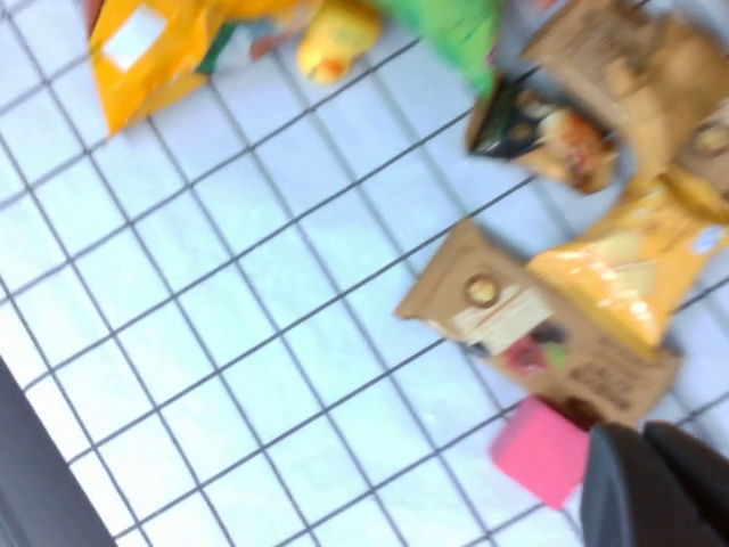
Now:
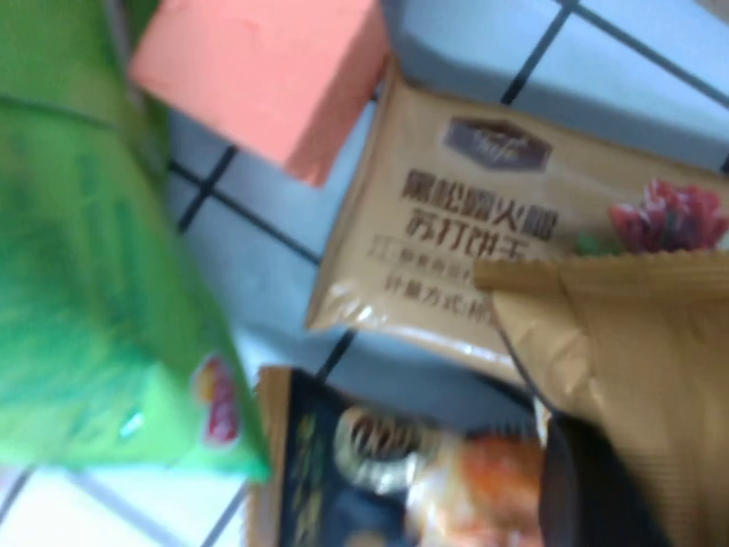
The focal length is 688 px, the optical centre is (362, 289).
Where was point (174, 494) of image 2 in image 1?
[423, 114]
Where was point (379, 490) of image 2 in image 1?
[535, 114]
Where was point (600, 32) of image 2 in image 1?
out of view
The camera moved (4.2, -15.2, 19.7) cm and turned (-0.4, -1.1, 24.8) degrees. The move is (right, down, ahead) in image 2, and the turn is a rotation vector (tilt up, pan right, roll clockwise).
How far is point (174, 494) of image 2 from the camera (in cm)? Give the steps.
Same point in image 1: (423, 114)
Lens distortion: small
Without the rotation = (423, 114) rotated by (0.4, 1.1, -24.8) degrees = (356, 97)
Disparity in y = 97 - 494 = -397 px
Pixels from centre = 97 - 289 = -192 px
Depth = (focal length · move down - pixels from centre · move ahead) / disparity = (688 · (-15.2) - (-192) · 19.7) / (-397) = (-10457.6 - (-3782.4)) / (-397) = -6675.2 / (-397) = 16.8 cm
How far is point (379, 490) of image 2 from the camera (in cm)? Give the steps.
Same point in image 1: (535, 114)
Lens distortion: small
Without the rotation = (535, 114) rotated by (0.4, 1.1, -24.8) degrees = (458, 49)
Disparity in y = 49 - 490 = -441 px
Pixels from centre = 49 - 289 = -240 px
Depth = (focal length · move down - pixels from centre · move ahead) / disparity = (688 · (-15.2) - (-240) · 19.7) / (-441) = (-10457.6 - (-4728)) / (-441) = -5729.6 / (-441) = 13.0 cm
